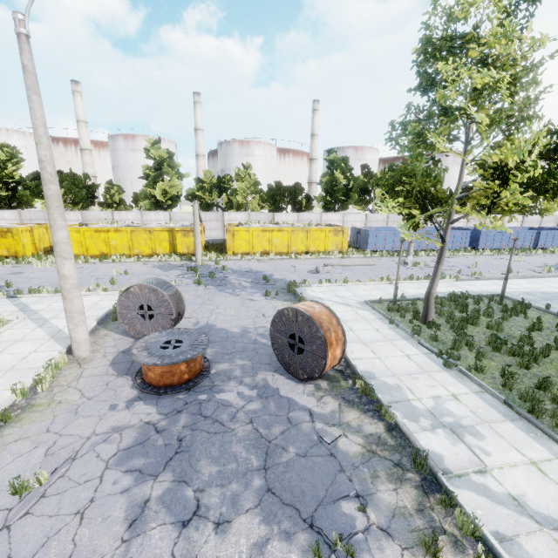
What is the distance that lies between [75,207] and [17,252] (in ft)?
34.4

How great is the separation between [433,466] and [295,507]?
268cm

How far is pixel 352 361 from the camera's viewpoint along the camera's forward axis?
8.52 meters

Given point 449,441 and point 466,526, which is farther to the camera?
point 449,441

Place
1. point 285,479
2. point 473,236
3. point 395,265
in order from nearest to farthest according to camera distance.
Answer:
1. point 285,479
2. point 395,265
3. point 473,236

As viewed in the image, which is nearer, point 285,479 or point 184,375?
point 285,479

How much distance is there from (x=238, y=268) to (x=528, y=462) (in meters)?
17.9

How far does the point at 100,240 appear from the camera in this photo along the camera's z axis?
77.5 ft

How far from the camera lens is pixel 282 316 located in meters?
7.84

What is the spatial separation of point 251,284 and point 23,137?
6437 centimetres

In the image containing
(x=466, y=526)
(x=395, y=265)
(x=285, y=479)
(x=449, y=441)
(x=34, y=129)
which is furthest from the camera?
(x=395, y=265)

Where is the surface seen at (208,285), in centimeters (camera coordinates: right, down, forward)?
(-417, 39, 1658)

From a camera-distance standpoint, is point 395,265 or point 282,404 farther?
point 395,265

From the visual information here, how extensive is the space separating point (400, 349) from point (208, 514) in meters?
7.49

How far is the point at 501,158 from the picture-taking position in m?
8.93

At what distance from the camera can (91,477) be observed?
4977 millimetres

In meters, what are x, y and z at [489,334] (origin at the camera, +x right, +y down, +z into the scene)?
(8.13, 2.14, 10.77)

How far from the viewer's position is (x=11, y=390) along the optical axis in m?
6.84

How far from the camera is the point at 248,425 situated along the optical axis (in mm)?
6176

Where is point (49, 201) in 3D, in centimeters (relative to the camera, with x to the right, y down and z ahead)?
(-620, -208, 753)

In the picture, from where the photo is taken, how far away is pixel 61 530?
4.17 metres

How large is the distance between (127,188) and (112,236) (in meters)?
39.0

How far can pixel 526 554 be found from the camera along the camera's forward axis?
3.97m
